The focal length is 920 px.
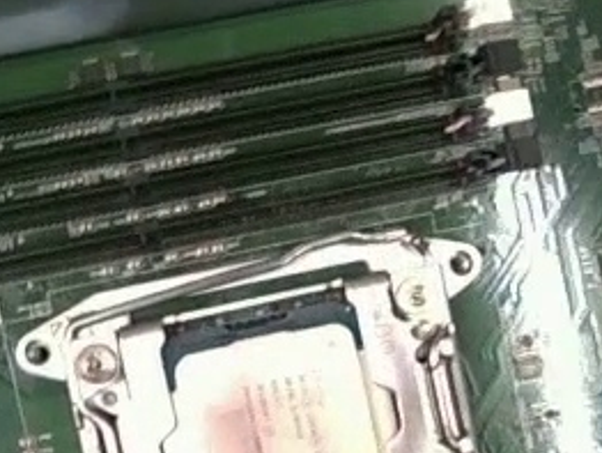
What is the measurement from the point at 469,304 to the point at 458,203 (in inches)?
0.89

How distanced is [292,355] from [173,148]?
0.05 m

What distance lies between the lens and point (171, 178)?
195 millimetres

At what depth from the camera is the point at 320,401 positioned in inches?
7.47

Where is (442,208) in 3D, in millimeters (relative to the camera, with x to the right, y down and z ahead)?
(31, -4, 205)

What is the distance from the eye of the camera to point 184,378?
0.616 feet

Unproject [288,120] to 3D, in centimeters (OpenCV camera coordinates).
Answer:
(-0.3, -2.2, 20.0)

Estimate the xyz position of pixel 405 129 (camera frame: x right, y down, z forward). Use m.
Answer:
(0.023, -0.020, 0.202)

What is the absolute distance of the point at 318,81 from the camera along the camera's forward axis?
204mm

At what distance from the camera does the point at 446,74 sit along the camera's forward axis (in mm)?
202

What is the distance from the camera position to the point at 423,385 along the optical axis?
19.4 cm

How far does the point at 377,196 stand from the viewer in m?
0.20

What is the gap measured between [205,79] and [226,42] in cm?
1.0

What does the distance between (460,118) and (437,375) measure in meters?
0.06

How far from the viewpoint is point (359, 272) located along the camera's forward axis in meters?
0.20

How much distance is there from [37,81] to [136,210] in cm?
3.5

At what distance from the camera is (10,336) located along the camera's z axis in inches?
7.61
